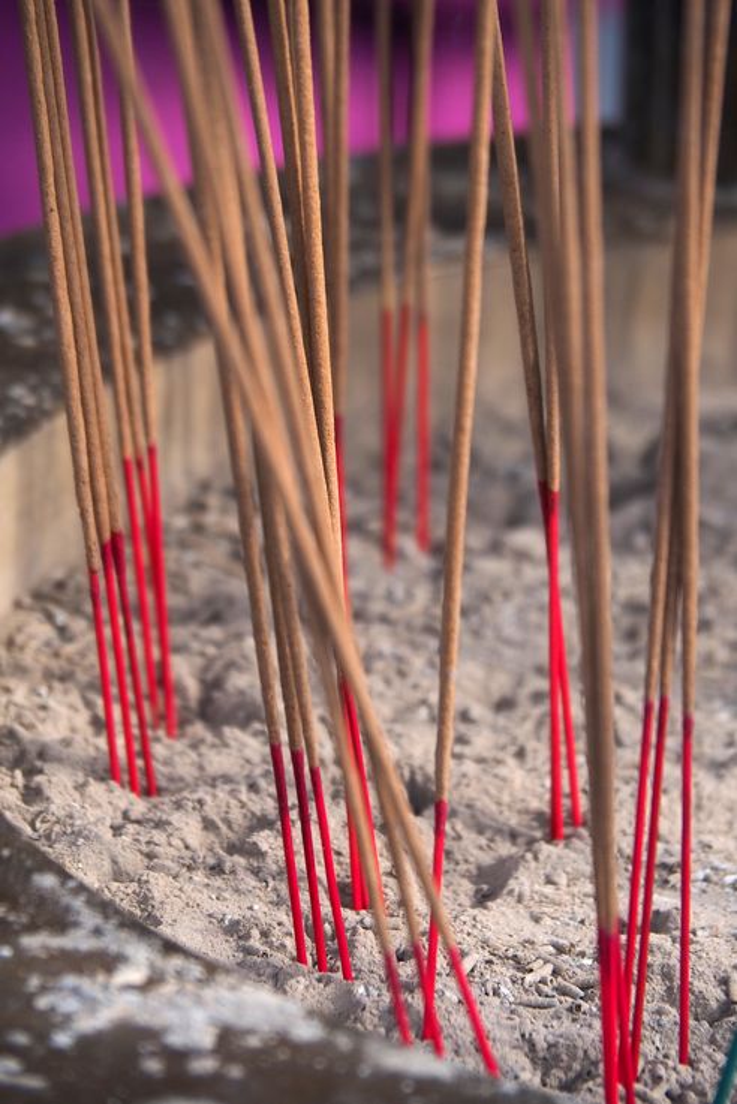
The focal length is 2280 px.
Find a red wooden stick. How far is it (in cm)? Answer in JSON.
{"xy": [647, 881], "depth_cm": 43.9}
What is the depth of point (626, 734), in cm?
60.6
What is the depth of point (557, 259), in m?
0.37
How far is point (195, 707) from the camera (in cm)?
60.4
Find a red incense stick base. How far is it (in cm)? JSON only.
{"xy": [288, 851], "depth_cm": 46.2}
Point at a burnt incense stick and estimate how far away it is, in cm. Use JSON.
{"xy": [535, 430], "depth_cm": 48.1}
